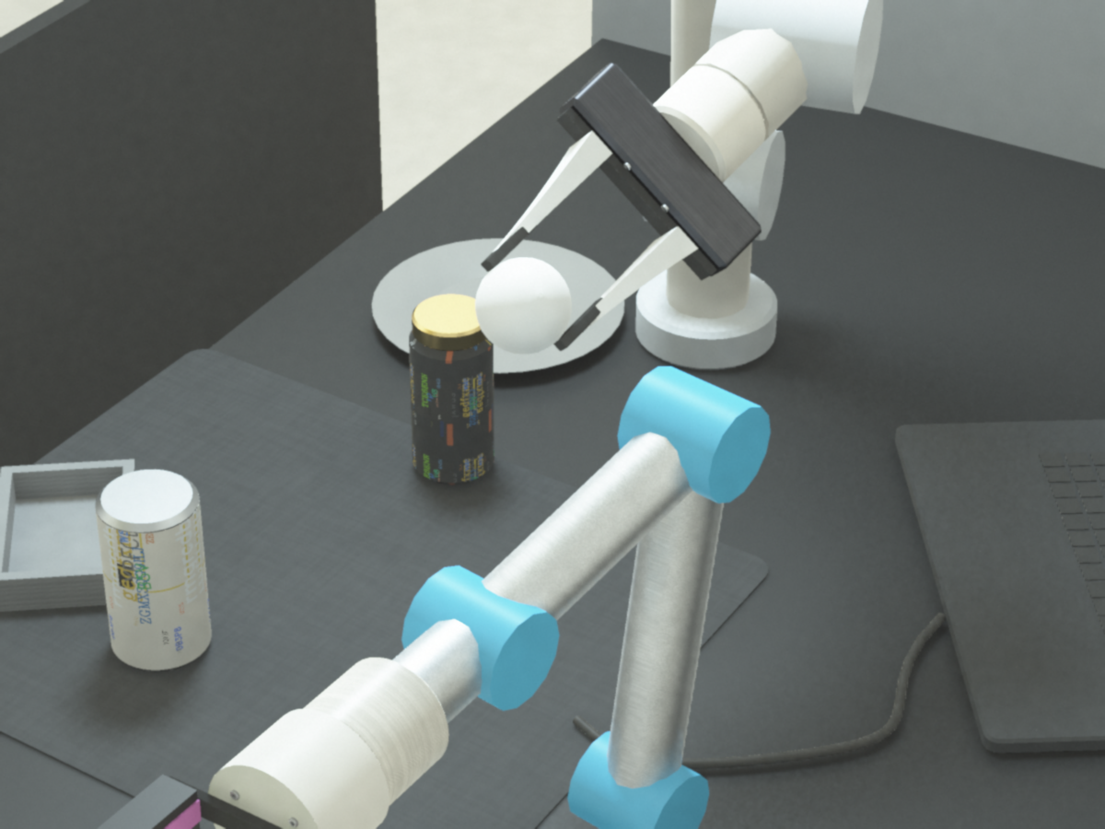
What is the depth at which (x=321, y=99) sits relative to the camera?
8.368 ft

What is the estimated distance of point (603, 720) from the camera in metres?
1.623

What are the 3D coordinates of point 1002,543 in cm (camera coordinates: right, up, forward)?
(31.4, -9.0, 176.4)

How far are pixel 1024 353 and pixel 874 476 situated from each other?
0.215 meters

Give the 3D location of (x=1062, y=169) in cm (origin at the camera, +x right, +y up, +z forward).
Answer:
(45.0, 21.7, 223.3)

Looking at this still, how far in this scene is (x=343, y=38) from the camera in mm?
2553

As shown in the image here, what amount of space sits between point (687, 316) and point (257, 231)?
2.266 feet

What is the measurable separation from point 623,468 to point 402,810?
359mm

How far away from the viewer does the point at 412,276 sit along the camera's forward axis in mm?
2052

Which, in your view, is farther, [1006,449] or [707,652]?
[1006,449]

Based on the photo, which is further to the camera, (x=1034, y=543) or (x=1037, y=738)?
(x=1034, y=543)

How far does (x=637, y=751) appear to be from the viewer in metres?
1.391

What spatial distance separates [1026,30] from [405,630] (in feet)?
3.722

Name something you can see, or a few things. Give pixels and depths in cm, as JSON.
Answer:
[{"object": "can", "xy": [154, 569], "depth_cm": 160.7}, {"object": "jar", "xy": [450, 391], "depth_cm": 178.0}]

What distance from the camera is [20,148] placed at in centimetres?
214.8

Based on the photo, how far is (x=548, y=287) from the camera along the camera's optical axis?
146.2 cm

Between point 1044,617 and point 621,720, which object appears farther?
point 1044,617

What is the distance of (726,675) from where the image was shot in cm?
166.4
